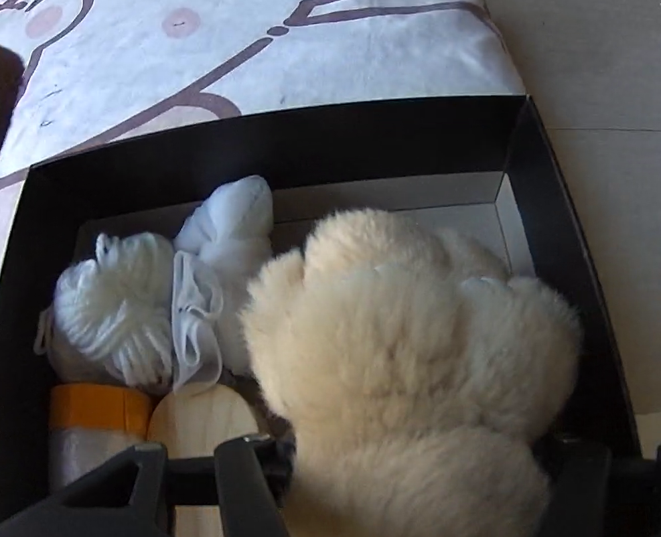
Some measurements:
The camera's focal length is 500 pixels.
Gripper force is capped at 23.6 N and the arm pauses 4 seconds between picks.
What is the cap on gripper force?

23.6 N

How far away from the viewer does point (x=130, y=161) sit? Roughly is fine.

16 centimeters.

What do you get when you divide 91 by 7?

Dividing 91 by 7 gives 13.

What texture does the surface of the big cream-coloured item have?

It has a soft, fluffy, fur-like texture.

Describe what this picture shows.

A black open box holds a fluffy cream plush item, white yarn, white fabric, an orange-topped container and a flat wooden piece, with dark gripper parts in front.

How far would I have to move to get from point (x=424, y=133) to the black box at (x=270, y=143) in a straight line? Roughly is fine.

5 centimeters.

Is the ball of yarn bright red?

No, it's white.

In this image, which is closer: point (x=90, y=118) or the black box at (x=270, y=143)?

The black box at (x=270, y=143).

